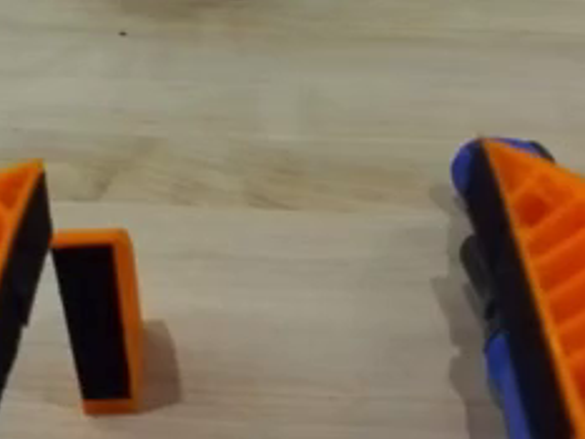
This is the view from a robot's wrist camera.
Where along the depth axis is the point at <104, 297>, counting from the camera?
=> ~11.2 in
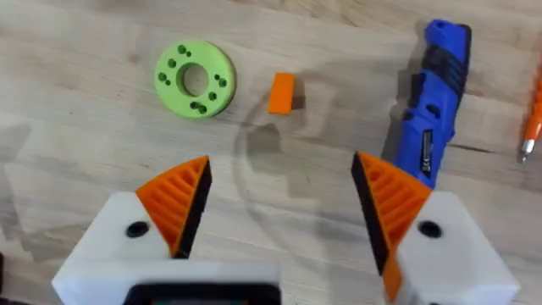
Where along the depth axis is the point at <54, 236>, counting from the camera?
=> ~16.3 in
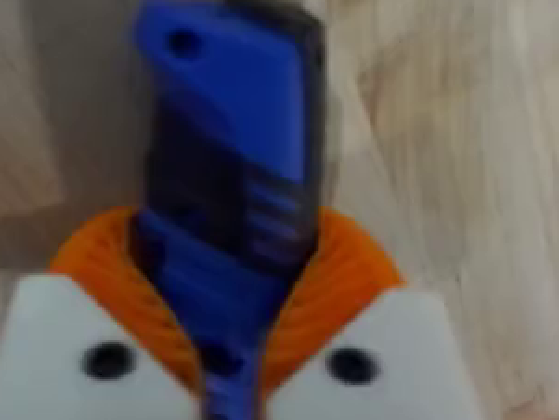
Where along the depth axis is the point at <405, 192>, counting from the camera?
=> ~8.6 in
